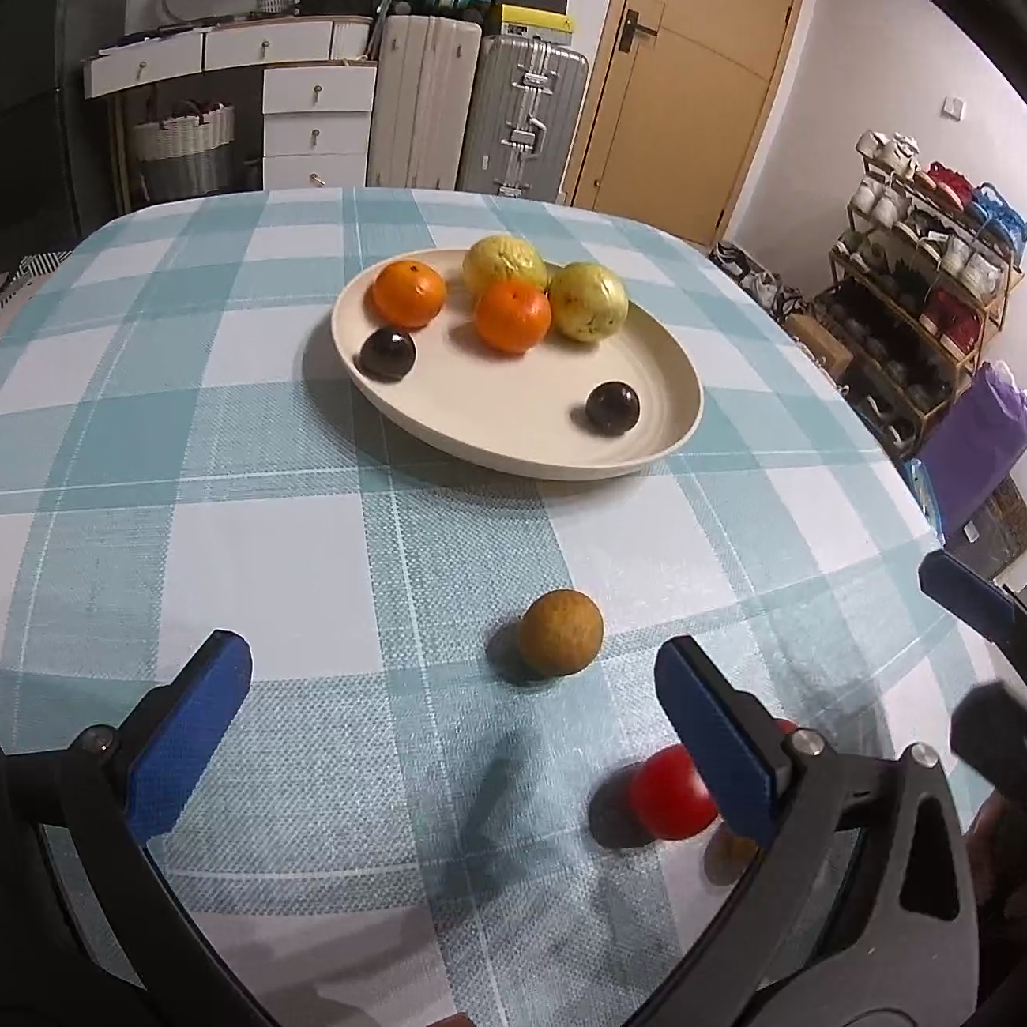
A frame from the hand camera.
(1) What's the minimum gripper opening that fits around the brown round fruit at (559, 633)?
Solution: I'd estimate 3.1 centimetres.
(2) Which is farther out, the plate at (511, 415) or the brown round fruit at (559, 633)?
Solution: Probably the plate.
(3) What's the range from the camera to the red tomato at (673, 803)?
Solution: About 12.3 centimetres.
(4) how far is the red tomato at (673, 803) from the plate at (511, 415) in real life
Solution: About 21.1 centimetres.
